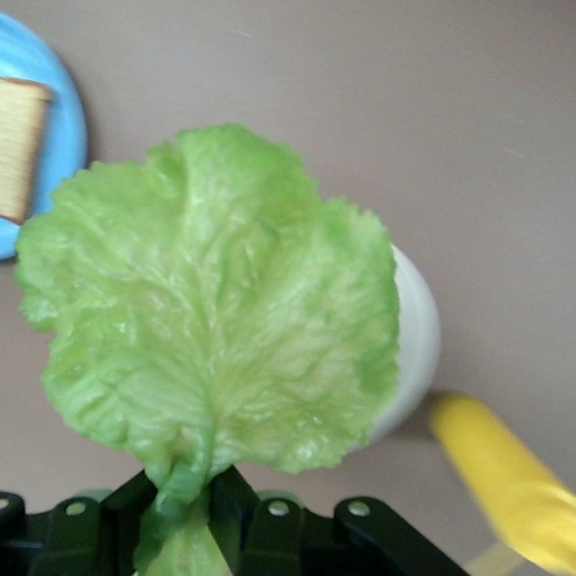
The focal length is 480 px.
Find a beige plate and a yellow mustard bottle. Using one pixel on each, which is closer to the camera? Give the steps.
Beige plate: at (417, 333), depth ≈ 39.8 cm
Yellow mustard bottle: at (516, 487), depth ≈ 26.7 cm
Comparison: 26.7 < 39.8
Closer: yellow mustard bottle
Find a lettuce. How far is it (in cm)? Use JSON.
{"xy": [213, 308], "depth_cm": 12.7}
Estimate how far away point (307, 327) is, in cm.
13.0
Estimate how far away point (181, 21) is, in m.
0.37
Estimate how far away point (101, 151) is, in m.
0.40
